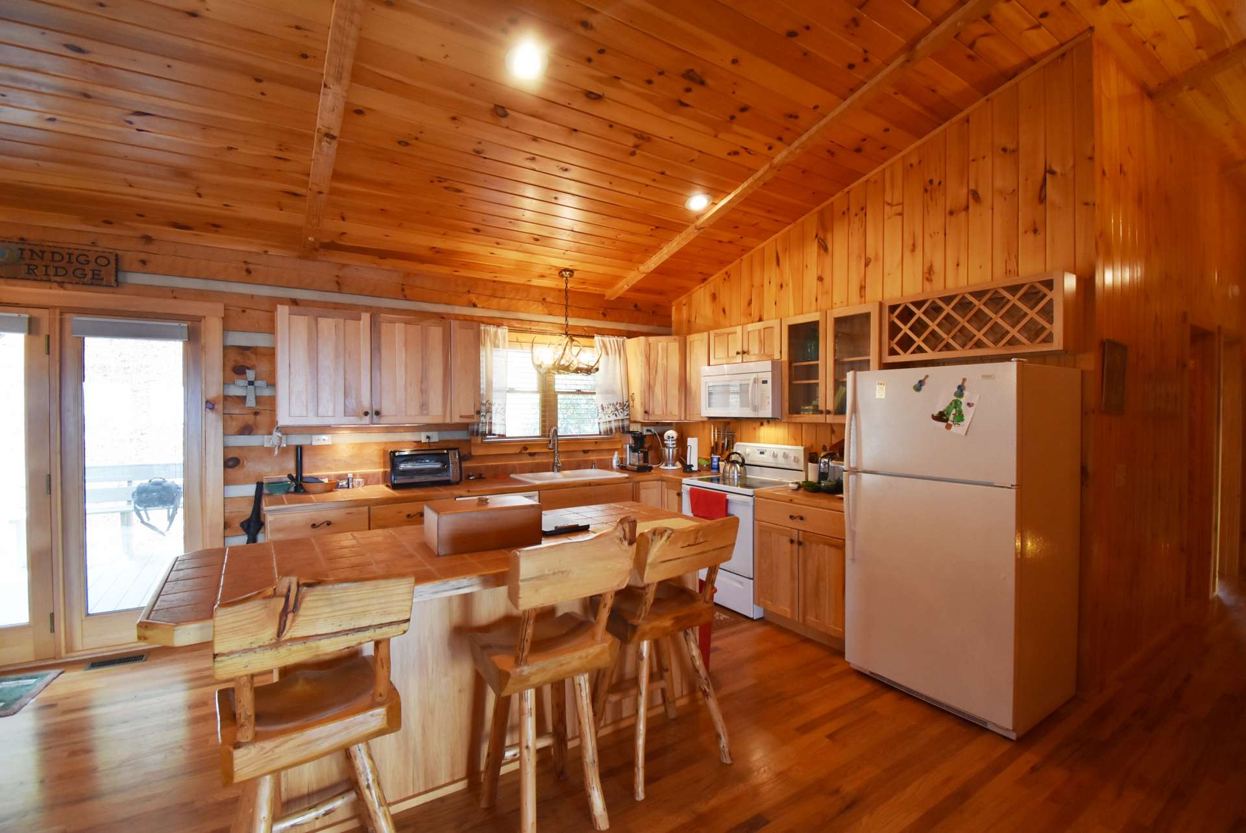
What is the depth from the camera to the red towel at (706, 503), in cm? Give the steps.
Opposite edges: (689, 503), (728, 503)
Actual size across the line of sight ~ 28.3 cm
Size in pixels = 728 - 689 = 39 px
Focal length ~ 550 px
Distance = focal length * actual size / size in pixels = 550 * 28.3 / 39 = 399.1 cm
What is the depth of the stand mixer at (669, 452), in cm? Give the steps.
Opposite edges: (673, 429), (670, 470)
Actual size across the line of sight ~ 37.7 cm
Size in pixels = sqrt((673 - 670)**2 + (470 - 429)**2) = 41 px
Distance = focal length * actual size / size in pixels = 550 * 37.7 / 41 = 505.7 cm
